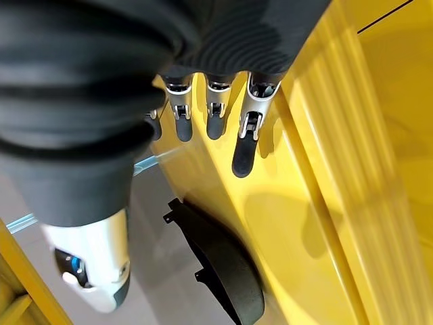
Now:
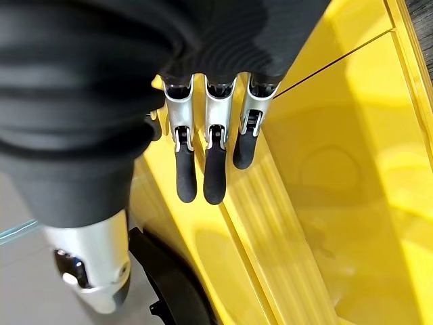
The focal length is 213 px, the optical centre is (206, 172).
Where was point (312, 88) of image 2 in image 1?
[381, 34]
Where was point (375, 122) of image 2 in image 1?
out of view
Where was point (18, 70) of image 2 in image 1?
on the gripper
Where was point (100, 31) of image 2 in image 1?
on the gripper
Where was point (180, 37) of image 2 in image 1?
on the gripper
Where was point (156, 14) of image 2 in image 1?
on the gripper
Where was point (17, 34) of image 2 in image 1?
on the gripper
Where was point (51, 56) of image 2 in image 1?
on the gripper
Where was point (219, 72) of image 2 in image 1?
on the gripper
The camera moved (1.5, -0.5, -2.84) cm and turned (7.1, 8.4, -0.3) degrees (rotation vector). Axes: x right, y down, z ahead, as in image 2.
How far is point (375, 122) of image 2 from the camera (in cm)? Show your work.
Same point in image 1: out of view, so can't triangulate
Depth: about 37.3 cm
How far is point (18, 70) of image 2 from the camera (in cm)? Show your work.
Same point in image 1: it moves with the camera, so can't triangulate
Depth: about 4.0 cm
